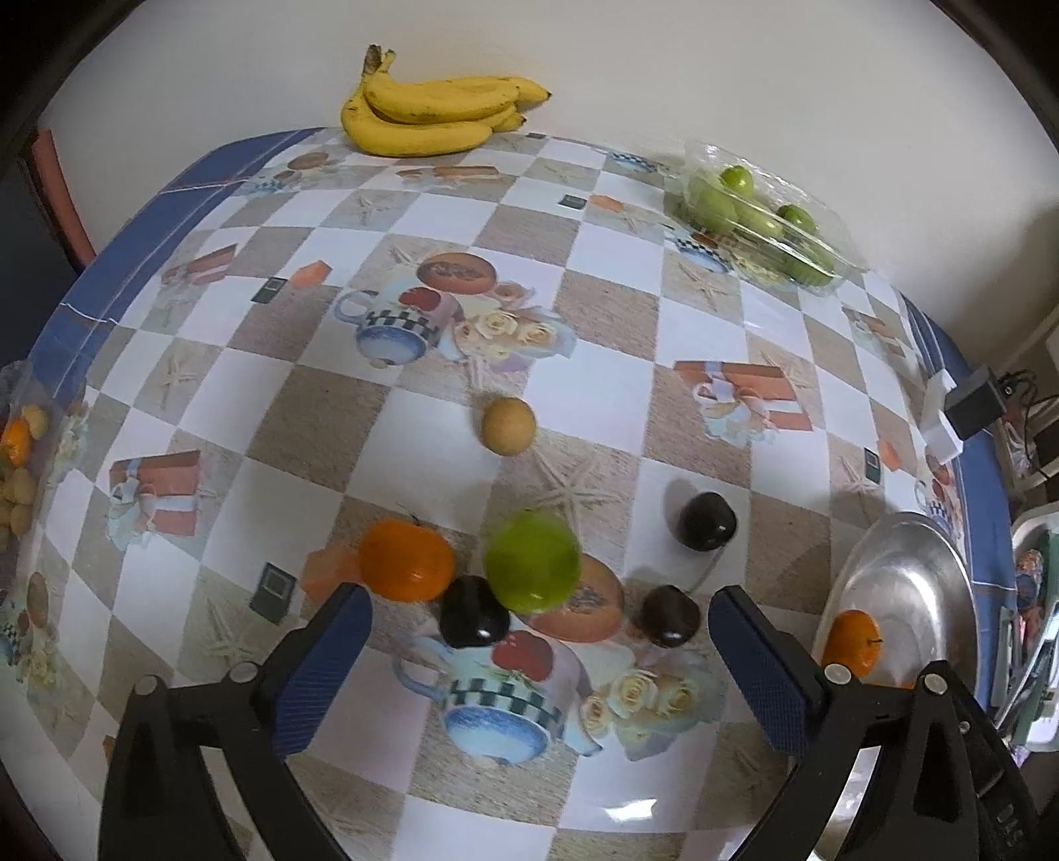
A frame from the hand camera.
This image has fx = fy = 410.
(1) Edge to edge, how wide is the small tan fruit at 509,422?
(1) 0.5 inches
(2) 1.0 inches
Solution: (2)
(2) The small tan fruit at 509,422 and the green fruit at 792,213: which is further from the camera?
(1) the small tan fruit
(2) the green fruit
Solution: (2)
